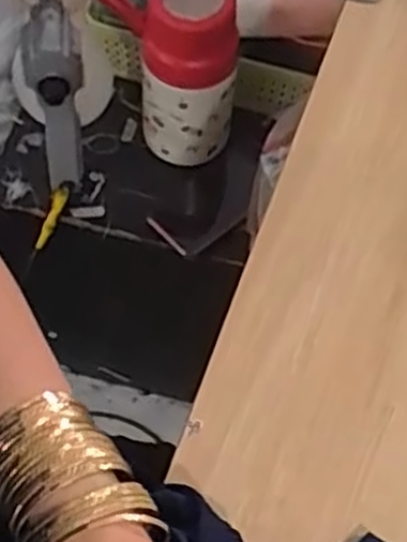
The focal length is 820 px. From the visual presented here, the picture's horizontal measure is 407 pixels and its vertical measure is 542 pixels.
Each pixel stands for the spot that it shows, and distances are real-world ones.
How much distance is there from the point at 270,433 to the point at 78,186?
571 millimetres

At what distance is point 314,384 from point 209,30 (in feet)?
1.540

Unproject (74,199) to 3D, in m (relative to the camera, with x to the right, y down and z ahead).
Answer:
(-0.145, -0.078, 0.943)

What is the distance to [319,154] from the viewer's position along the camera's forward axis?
1.727 ft

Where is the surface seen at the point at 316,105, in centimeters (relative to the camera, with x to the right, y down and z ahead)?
(7.4, -10.6, 55.3)

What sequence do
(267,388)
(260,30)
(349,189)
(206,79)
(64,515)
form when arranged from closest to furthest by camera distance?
(64,515)
(267,388)
(349,189)
(206,79)
(260,30)

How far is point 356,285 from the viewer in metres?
0.488

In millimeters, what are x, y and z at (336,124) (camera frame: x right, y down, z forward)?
(85, -91, 539)

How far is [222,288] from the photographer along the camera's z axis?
2.936 feet

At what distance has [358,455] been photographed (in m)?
0.428

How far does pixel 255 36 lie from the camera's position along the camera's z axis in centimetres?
93.7

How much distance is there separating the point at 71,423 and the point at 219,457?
4.93 inches

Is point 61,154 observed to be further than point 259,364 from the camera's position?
Yes

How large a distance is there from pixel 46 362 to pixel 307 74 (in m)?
0.673

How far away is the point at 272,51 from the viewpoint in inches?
37.11

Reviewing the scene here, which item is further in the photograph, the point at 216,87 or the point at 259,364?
the point at 216,87

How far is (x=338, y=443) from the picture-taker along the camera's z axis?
43.1cm

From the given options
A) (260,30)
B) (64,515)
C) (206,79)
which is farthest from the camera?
(260,30)

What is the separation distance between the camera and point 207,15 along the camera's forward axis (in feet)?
2.715

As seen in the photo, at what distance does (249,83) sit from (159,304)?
285mm

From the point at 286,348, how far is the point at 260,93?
587 millimetres

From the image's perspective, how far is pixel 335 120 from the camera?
1.783 ft

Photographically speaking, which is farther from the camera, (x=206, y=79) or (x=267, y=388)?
(x=206, y=79)
